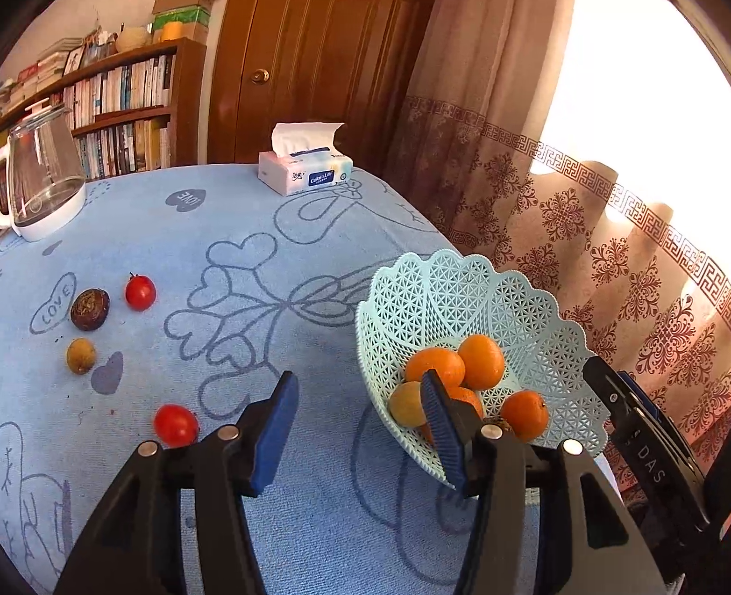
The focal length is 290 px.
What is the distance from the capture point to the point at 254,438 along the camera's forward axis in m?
0.071

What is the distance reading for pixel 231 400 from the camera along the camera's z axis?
0.535 ft

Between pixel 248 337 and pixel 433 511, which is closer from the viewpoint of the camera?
pixel 433 511

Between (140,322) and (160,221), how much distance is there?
16.5 centimetres

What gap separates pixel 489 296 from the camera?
262 mm

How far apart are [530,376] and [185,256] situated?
352 millimetres

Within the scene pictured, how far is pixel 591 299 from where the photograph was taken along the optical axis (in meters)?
0.485

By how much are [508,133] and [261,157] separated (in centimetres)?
74.7

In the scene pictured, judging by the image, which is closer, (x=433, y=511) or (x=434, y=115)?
(x=433, y=511)

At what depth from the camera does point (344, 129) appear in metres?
1.076

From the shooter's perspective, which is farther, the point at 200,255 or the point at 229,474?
the point at 200,255

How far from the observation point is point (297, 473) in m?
0.141

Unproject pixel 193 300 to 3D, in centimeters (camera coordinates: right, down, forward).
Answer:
(-14.6, 0.2, 21.4)

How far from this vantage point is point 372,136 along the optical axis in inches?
43.95

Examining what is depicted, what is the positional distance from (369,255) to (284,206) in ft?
0.456

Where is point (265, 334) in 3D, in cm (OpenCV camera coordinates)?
(-7.5, 2.8, 20.8)

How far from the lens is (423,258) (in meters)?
0.335

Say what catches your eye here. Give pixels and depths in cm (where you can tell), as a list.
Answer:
- blue tablecloth (251,214): 32.7 cm
- dark wrinkled fruit (90,308)
- small yellow-brown fruit (81,355)
- cherry tomato (176,424): 12.1 cm
- basket (461,293): 26.3 cm
